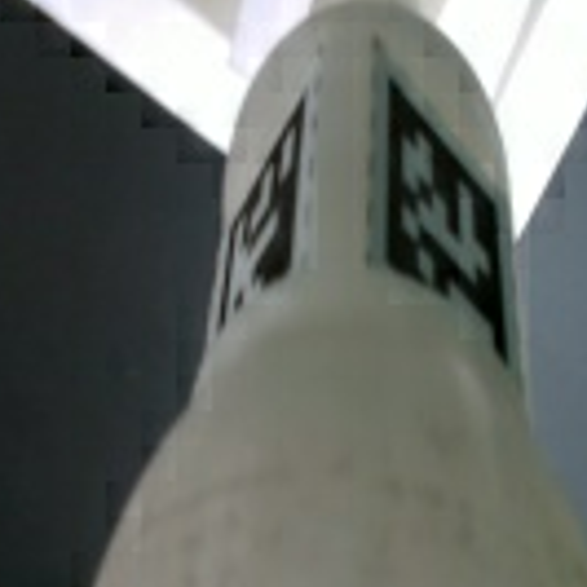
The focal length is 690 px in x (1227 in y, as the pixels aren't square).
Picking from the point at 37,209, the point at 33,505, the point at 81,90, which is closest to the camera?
the point at 81,90

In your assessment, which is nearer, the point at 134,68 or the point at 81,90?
the point at 134,68

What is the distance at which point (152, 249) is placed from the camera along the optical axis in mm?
258

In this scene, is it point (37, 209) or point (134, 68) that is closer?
point (134, 68)

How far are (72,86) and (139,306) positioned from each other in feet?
0.184

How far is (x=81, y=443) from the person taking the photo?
30.0 cm

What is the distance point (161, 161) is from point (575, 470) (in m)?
0.175

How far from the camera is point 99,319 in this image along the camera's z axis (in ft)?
0.897

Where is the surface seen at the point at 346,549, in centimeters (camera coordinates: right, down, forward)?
(0.5, 1.3, 6.2)

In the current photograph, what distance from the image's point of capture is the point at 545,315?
9.93 inches

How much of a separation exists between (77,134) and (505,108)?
5.63 inches

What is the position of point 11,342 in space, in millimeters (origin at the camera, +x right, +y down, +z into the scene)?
(-114, 11, 282)

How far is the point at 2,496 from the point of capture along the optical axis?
318 millimetres

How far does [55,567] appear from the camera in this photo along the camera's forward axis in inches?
13.17

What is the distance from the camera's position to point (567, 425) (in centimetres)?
27.0

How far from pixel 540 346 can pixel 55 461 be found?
204 mm

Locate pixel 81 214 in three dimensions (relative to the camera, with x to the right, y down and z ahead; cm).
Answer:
(-7.8, -1.6, 25.5)

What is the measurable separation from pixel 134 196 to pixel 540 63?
0.140 m

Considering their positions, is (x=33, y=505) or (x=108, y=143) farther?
(x=33, y=505)

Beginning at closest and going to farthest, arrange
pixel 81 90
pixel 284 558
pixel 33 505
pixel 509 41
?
1. pixel 284 558
2. pixel 509 41
3. pixel 81 90
4. pixel 33 505

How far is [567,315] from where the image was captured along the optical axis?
251 millimetres

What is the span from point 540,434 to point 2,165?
21.0 centimetres

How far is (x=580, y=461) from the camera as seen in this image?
0.276 meters
